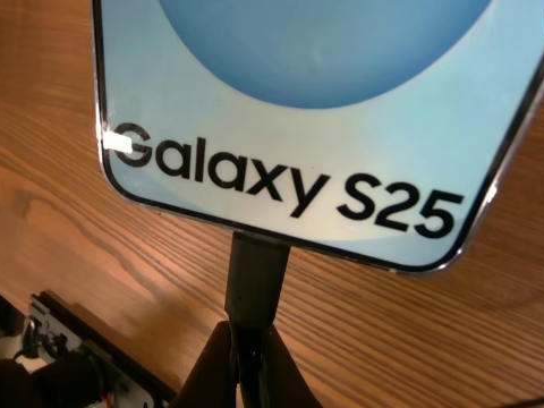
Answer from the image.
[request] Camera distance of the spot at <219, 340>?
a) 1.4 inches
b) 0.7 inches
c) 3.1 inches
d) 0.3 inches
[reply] c
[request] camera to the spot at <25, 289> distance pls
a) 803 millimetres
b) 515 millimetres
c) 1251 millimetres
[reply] b
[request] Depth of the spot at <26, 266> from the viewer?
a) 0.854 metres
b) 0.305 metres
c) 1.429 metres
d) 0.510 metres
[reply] d
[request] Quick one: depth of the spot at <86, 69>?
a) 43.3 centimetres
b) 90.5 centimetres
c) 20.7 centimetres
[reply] a
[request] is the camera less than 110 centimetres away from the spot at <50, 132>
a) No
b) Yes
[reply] b
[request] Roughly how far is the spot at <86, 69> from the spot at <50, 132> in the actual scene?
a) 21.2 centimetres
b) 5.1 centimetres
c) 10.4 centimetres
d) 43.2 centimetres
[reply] c
